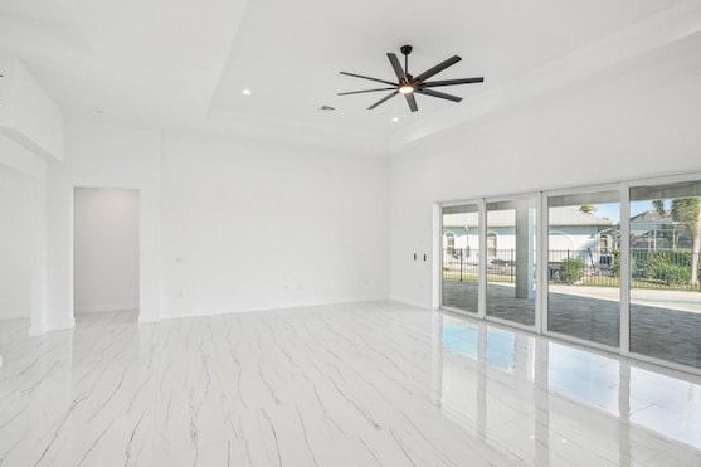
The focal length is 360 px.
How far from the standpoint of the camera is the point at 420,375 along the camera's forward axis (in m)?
3.76

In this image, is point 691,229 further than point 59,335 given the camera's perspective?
No

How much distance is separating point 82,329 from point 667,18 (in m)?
8.20

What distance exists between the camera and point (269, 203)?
722 centimetres

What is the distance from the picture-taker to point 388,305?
24.9 feet

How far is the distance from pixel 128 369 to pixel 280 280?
3.52 meters

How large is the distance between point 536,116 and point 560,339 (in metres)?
3.15

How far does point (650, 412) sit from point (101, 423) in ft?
14.3

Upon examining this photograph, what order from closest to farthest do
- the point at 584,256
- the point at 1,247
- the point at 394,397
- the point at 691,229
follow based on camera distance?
the point at 394,397 → the point at 691,229 → the point at 584,256 → the point at 1,247

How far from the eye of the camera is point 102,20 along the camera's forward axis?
3154mm

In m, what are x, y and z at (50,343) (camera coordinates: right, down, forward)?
(-4.01, 1.47, 4.89)

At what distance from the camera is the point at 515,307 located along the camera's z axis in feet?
19.6

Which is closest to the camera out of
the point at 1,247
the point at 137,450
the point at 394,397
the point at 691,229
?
the point at 137,450

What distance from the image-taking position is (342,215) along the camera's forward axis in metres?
7.93

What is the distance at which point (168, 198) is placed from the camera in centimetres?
645

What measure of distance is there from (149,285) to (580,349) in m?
6.53

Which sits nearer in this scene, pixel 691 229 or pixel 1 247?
pixel 691 229

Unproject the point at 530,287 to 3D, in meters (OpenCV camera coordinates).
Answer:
(2.80, 0.84, 5.61)

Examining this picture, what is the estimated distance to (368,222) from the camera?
323 inches

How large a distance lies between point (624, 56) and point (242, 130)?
18.1ft

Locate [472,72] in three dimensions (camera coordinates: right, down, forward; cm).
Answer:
(156, -206, 462)

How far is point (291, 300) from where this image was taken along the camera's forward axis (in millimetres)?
7349

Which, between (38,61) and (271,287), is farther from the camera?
(271,287)
